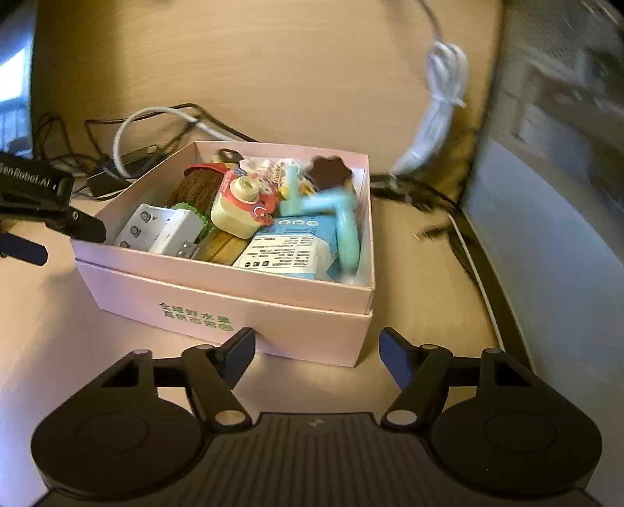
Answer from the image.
- For this image, is the camera closer to the spot at pixel (551, 286) or not, when compared with the spot at pixel (81, 158)? Write 1 for yes and 0 for no.
- 1
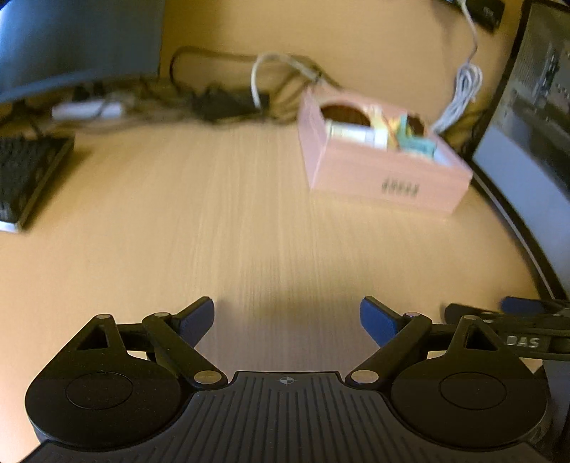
- For this image, is the camera closer to the spot at pixel (451, 55) or not, when compared with the spot at pixel (177, 364)? Write 1 for yes and 0 for no.
- 0
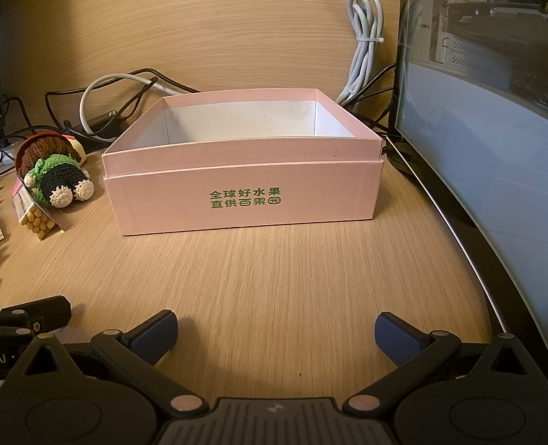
- For this image, is the camera closer to the spot at pixel (421, 327) or not, when compared with the open pink box located at (238, 196)? Write 1 for yes and 0 for no.
- 1
